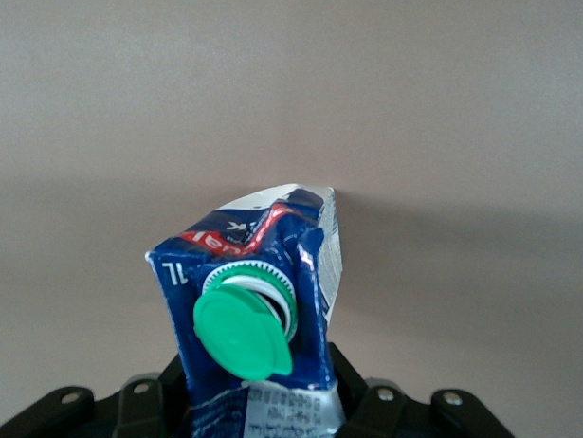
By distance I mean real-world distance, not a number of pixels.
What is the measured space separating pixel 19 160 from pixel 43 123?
0.04 meters

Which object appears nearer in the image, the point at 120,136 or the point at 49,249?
the point at 120,136

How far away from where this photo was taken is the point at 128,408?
105mm

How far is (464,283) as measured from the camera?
29.5 centimetres

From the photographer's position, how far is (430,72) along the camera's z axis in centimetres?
26.1

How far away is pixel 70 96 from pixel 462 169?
31.6 centimetres

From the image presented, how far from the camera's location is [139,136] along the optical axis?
0.983 ft

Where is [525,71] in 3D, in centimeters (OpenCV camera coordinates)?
(16.2, -10.2, 25.3)

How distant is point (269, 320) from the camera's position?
4.16 inches

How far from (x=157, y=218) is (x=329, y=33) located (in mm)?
201

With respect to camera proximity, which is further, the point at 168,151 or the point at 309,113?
the point at 168,151

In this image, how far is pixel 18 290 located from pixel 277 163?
285 mm

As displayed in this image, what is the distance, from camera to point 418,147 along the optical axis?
274 mm

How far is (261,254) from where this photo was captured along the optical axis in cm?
11.6

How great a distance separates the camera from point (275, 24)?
26.6cm

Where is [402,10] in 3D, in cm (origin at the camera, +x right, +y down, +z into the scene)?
(7.7, -14.4, 25.4)

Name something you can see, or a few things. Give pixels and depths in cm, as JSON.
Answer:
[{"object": "milk", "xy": [255, 307], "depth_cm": 10.6}]

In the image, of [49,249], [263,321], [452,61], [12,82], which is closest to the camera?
[263,321]
